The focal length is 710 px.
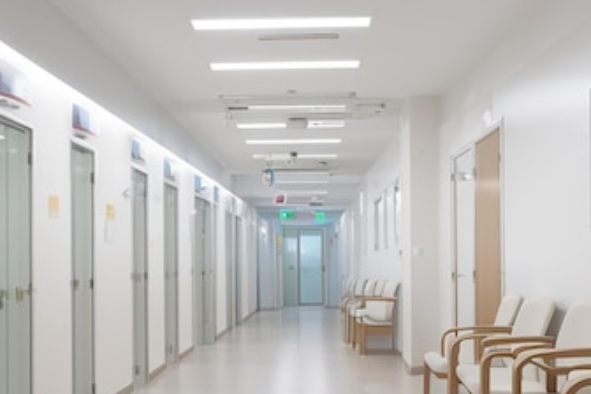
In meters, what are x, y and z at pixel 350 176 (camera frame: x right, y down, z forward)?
(1.26, -0.45, 16.08)

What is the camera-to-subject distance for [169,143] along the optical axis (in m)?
9.25

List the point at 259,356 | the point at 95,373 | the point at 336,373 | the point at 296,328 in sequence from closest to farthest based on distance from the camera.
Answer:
the point at 95,373
the point at 336,373
the point at 259,356
the point at 296,328

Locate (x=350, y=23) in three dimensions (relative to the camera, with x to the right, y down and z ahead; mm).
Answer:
(453, -1398, 5855)

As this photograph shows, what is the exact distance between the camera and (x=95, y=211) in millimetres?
6394

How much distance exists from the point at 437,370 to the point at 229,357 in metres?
4.89

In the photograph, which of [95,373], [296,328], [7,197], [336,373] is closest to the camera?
[7,197]

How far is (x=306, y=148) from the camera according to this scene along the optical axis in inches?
478

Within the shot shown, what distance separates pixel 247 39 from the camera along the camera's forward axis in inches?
245

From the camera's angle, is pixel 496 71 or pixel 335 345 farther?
pixel 335 345

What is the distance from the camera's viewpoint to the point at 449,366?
17.5 feet

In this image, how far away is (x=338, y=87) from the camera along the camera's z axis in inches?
314

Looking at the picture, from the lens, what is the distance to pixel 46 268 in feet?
17.6

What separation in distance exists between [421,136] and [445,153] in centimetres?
45

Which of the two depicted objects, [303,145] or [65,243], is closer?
[65,243]

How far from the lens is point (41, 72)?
5395 mm

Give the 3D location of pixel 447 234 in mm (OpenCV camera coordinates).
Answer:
(1769, 443, 8137)

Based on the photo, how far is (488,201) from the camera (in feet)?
21.9

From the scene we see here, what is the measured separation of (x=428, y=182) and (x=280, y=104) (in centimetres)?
202

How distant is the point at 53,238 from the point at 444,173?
4674 millimetres

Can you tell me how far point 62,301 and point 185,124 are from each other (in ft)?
15.7

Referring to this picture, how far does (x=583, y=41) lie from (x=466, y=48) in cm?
194

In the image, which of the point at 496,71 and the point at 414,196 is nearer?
the point at 496,71
